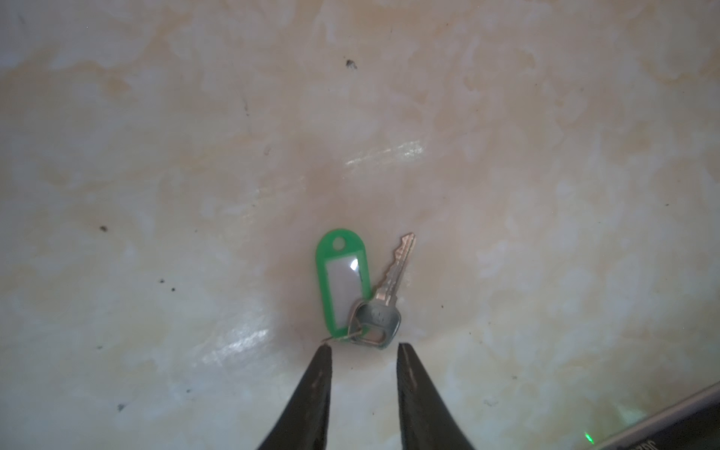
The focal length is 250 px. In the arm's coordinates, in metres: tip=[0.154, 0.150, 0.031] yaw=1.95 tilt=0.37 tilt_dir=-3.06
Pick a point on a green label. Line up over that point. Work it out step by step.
Green label: pixel (343, 280)
Spot straight below the gripper: (355, 328)
Gap right in the picture ≈ -0.006 m
Gap up in the picture ≈ 0.021 m
Picture right, in the arm's axes = (cos(yaw), sin(yaw)) = (cos(1.95), sin(1.95)) = (-0.370, 0.929)
Picture up, in the arm's axes = (-sin(yaw), cos(yaw)) = (-0.929, -0.370)
Move = gap right * picture right + gap up * picture up = -0.006 * (-0.370, 0.929) + 0.021 * (-0.929, -0.370) = (-0.017, -0.013) m
Goal = tip + move = (0.154, 0.150) + (-0.017, -0.013) = (0.137, 0.137) m
Distance to move = sqrt((-0.017)^2 + (-0.013)^2) = 0.021 m
Lined up before moving (within 0.02 m)? 0.021 >= 0.02, so no
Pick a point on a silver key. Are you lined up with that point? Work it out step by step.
Silver key: pixel (390, 288)
Spot straight below the gripper: (355, 328)
Gap right in the picture ≈ 0.017 m
Gap up in the picture ≈ 0.015 m
Picture right, in the arm's axes = (cos(yaw), sin(yaw)) = (cos(1.95), sin(1.95)) = (-0.370, 0.929)
Picture up, in the arm's axes = (-sin(yaw), cos(yaw)) = (-0.929, -0.370)
Move = gap right * picture right + gap up * picture up = 0.017 * (-0.370, 0.929) + 0.015 * (-0.929, -0.370) = (-0.020, 0.010) m
Goal = tip + move = (0.154, 0.150) + (-0.020, 0.010) = (0.134, 0.160) m
Distance to move = sqrt((-0.020)^2 + 0.010^2) = 0.022 m
Lined up (within 0.02 m)? 0.022 >= 0.02, so no
